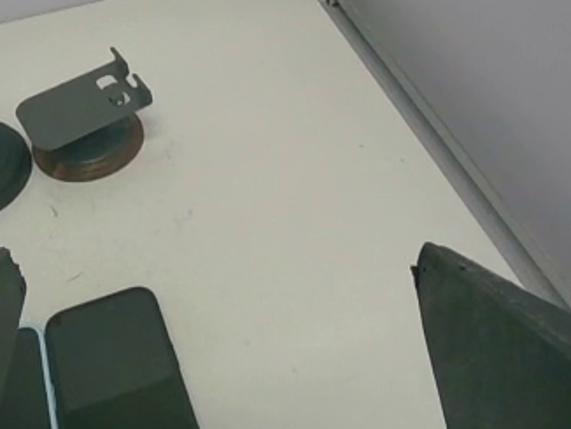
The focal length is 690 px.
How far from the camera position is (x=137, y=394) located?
1.312 feet

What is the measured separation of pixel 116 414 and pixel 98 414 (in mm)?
10

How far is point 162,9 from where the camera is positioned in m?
0.69

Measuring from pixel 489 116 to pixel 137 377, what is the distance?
33.5 cm

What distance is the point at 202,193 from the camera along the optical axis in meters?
0.52

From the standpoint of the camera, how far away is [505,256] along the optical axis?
499 mm

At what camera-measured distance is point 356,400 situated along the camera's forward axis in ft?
1.33

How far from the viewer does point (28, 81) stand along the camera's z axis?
61.4cm

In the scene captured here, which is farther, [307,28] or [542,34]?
[307,28]

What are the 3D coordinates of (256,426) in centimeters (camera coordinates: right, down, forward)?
(-1.7, 12.1, 39.6)

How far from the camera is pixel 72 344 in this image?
422mm

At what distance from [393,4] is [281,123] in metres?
0.18

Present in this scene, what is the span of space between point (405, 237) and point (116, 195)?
21.8 centimetres

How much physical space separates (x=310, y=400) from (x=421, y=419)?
0.06 m

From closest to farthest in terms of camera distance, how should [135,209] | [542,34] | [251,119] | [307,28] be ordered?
[542,34]
[135,209]
[251,119]
[307,28]

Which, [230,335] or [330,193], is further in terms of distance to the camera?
[330,193]

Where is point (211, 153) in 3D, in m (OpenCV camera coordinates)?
(-0.061, -0.050, 0.547)

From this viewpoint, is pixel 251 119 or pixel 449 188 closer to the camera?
pixel 449 188

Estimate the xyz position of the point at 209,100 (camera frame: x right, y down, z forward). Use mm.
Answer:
(-67, -100, 591)

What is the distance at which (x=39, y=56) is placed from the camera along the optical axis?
0.64 meters

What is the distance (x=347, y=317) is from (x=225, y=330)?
7.8 cm

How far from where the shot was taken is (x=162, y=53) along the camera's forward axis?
0.64 m

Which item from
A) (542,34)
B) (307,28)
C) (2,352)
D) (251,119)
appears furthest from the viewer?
(307,28)
